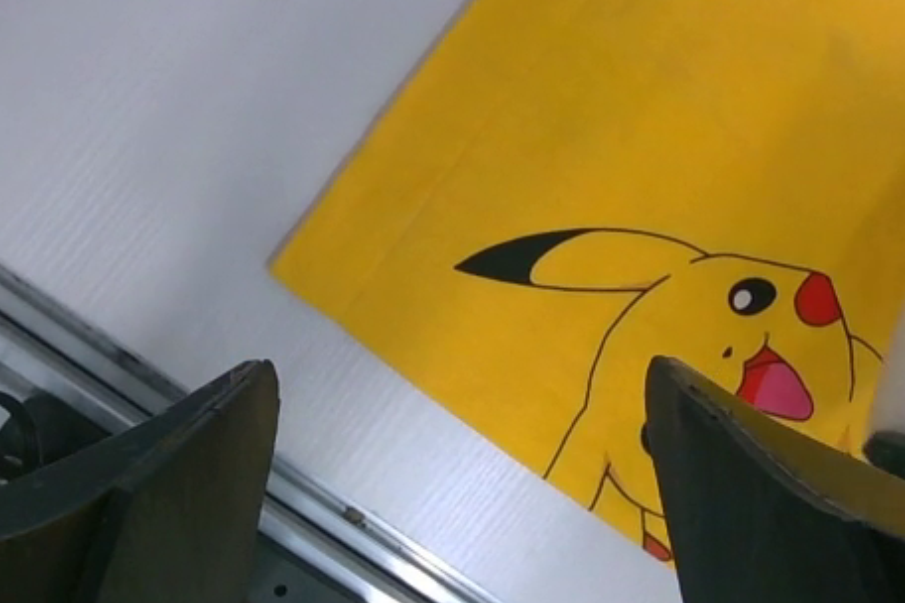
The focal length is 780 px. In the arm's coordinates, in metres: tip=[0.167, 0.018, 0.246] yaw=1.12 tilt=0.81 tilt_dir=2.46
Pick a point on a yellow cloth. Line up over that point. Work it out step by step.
Yellow cloth: pixel (755, 46)
Going straight down, the gripper lands at: (352, 274)
Gap right in the image ≈ 0.212 m
Gap up in the image ≈ 0.115 m
Image right, in the arm's axes = (cos(yaw), sin(yaw)) = (cos(1.12), sin(1.12)) = (0.436, 0.900)
Image up, in the arm's axes = (-sin(yaw), cos(yaw)) = (-0.900, 0.436)
Move = gap right × image right + gap up × image up = 0.212 × (0.436, 0.900) + 0.115 × (-0.900, 0.436) = (-0.011, 0.241) m
Goal = tip + move = (0.167, 0.018) + (-0.011, 0.241) = (0.156, 0.259) m
Distance to move = √((-0.011)² + 0.241²) = 0.241 m
Lined up before the move (within 0.02 m)? 0.241 ≥ 0.02, so no
